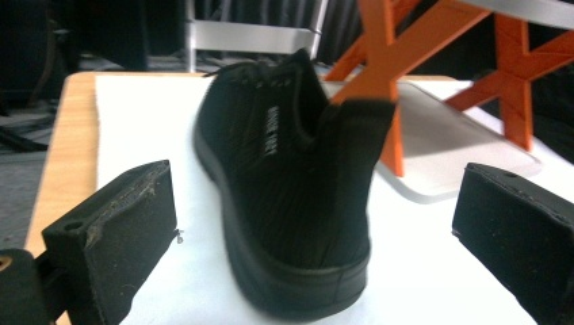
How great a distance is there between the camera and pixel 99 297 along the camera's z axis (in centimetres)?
6.1

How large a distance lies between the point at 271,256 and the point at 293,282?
0.017 metres

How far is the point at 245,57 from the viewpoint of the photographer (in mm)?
2169

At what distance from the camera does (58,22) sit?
139.8 centimetres

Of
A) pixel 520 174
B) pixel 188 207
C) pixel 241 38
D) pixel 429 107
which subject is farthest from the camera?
pixel 241 38

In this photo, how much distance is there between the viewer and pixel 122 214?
0.067 metres

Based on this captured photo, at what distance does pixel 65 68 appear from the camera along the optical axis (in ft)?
4.385

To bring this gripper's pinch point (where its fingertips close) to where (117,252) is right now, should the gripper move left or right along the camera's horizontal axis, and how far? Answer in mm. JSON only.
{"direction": "left", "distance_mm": 48}

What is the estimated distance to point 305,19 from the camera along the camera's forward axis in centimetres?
210.6

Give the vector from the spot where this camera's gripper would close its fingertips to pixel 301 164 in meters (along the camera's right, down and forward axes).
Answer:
(-0.002, -0.007, 0.052)

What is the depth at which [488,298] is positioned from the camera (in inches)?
7.93

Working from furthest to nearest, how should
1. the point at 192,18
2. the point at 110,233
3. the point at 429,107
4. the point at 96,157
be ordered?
the point at 192,18 → the point at 429,107 → the point at 96,157 → the point at 110,233

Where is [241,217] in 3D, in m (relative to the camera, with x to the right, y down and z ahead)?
(-0.027, 0.032, 0.174)

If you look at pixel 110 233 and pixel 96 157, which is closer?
pixel 110 233

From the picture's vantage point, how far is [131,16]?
1.377 metres

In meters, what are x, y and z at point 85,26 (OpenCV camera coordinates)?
(-1.023, -0.695, 1.483)

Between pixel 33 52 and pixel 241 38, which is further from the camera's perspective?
pixel 241 38

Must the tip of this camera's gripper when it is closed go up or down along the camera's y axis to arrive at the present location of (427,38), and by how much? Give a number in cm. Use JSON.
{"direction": "up", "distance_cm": 10.9}

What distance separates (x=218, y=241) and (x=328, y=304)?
8.6 centimetres

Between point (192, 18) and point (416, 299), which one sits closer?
point (416, 299)

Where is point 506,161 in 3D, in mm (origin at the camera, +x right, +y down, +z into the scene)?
(268, -1, 355)

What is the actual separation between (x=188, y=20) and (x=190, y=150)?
149.6 cm

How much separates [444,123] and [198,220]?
0.362m

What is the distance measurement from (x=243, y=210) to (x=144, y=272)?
0.327 feet

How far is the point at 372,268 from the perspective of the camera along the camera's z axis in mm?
205

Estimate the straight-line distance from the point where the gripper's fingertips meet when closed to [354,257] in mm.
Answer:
56

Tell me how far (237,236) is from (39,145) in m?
1.302
